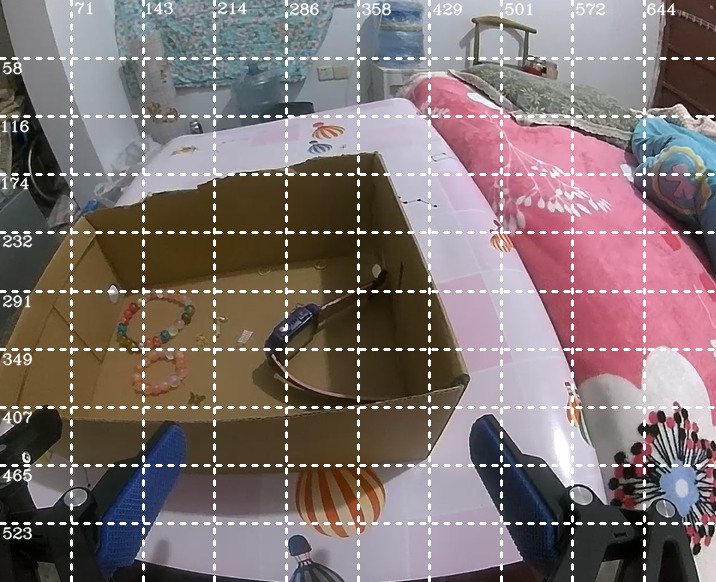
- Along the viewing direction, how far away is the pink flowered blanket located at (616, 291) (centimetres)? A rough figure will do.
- 27 cm
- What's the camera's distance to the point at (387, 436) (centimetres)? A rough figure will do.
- 17 cm
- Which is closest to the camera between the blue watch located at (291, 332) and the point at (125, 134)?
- the blue watch located at (291, 332)
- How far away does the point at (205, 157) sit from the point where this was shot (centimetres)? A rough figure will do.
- 59 cm
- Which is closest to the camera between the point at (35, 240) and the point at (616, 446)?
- the point at (616, 446)
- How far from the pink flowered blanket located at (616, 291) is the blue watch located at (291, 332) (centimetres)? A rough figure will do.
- 29 cm
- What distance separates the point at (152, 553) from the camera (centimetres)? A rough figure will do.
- 17 cm
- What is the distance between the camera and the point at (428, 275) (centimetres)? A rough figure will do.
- 18 cm
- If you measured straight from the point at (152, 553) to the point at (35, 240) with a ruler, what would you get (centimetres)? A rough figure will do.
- 159 cm
